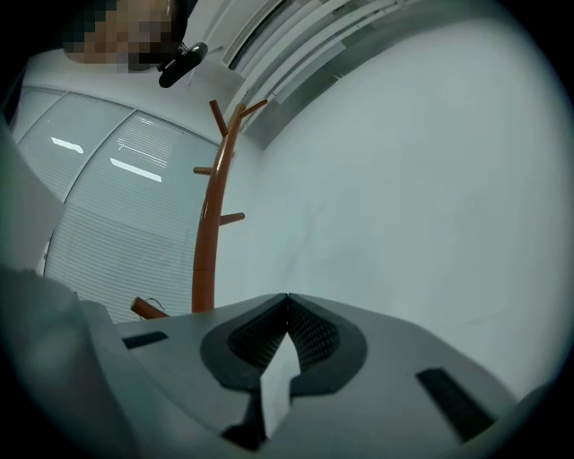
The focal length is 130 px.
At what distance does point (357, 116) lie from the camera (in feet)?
1.66

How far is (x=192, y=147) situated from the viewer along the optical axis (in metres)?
0.89

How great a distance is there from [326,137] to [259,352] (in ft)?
2.72

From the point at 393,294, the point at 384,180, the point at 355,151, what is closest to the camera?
the point at 393,294

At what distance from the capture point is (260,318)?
0.07m

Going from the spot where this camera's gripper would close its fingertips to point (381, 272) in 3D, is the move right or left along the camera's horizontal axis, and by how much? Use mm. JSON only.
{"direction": "right", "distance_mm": 261}

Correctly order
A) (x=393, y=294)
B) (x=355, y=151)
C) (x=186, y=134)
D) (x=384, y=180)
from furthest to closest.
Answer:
(x=186, y=134)
(x=355, y=151)
(x=384, y=180)
(x=393, y=294)

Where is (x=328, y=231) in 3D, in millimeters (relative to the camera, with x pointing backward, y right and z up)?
(-480, 148, -13)

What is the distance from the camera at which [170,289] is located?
59.0 centimetres

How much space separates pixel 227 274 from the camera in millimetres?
783

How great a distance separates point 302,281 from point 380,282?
0.28 meters

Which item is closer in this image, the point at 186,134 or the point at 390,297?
the point at 390,297

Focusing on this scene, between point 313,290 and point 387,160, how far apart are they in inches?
20.44

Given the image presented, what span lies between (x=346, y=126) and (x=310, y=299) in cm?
76.4

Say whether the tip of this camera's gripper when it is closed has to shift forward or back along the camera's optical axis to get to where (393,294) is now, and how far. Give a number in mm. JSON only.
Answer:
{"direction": "forward", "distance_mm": 170}

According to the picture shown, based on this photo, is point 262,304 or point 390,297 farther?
point 390,297

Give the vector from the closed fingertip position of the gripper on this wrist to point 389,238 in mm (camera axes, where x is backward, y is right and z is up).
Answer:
(-217, 288, 24)

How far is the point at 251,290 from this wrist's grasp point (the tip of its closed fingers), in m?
0.72

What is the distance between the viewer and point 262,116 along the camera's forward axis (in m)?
1.28

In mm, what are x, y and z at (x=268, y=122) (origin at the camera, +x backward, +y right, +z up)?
(-1366, -231, 1265)

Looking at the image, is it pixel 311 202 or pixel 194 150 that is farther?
pixel 194 150

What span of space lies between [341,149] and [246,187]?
2.588ft

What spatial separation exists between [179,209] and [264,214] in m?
0.57

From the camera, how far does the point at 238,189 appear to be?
1020 mm

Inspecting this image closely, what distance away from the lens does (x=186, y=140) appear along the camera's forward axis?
871 millimetres

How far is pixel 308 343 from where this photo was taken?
75 millimetres

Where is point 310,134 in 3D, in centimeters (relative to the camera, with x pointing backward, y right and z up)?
(-75.2, 14.4, 59.1)
